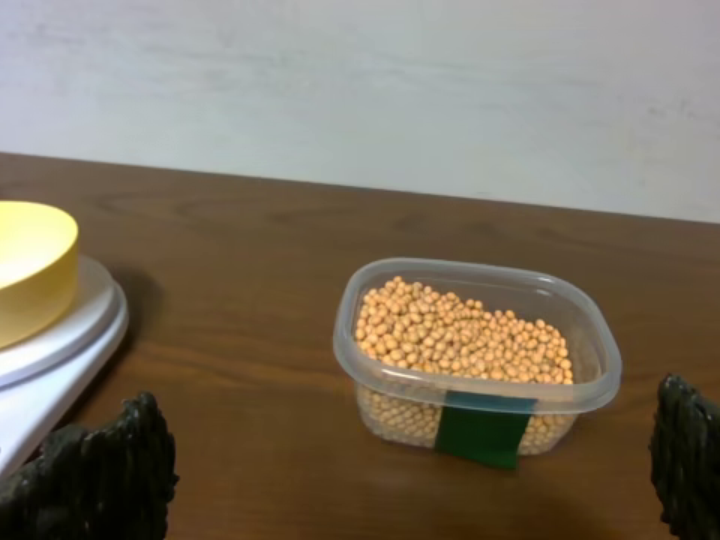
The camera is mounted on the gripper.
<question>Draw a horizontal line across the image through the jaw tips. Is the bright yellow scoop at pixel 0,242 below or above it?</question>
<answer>above</answer>
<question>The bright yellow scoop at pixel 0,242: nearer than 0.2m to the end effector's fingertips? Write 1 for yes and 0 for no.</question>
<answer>0</answer>
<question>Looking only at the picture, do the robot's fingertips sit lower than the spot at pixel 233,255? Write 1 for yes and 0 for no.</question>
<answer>1</answer>
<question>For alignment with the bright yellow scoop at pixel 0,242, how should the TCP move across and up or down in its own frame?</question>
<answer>left: 0.272m and down: 0.049m</answer>
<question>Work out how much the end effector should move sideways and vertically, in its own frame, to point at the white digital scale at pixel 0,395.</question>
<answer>left: 0.223m and down: 0.105m</answer>
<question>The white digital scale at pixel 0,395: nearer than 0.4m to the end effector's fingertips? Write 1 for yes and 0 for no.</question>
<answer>1</answer>
